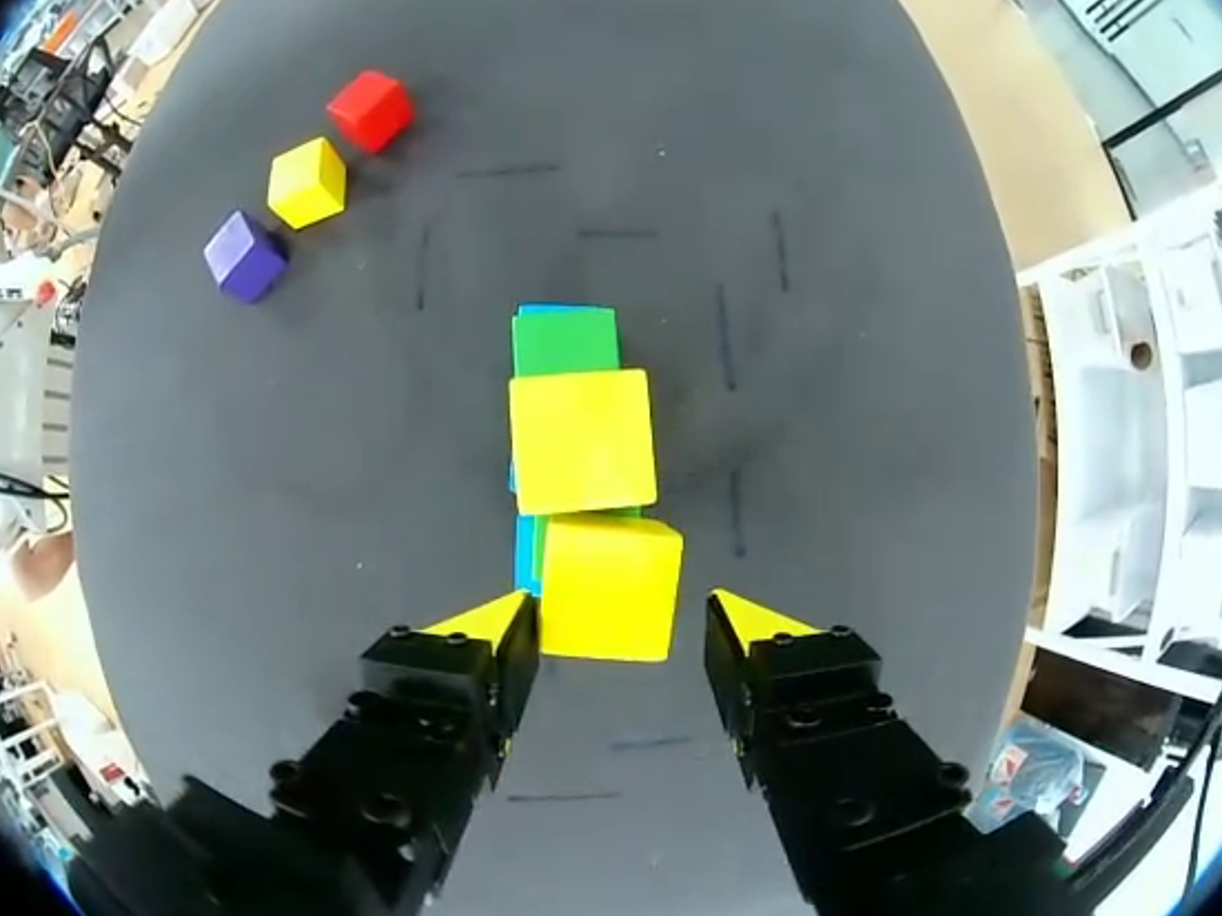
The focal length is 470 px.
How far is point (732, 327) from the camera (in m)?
0.196
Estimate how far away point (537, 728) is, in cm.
17.6
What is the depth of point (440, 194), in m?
0.185
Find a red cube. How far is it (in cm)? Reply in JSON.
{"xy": [369, 109], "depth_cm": 15.5}
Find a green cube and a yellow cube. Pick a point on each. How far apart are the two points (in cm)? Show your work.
Green cube: at (566, 342), depth ~ 13.0 cm
Yellow cube: at (611, 566), depth ~ 9.8 cm
Offset in the image plane ~ 5.6 cm
Depth offset = 13.0 - 9.8 = 3.2 cm
Straight-line distance = sqrt(offset in the image plane**2 + depth offset**2) = sqrt(5.6**2 + 3.2**2) = 6.4 cm
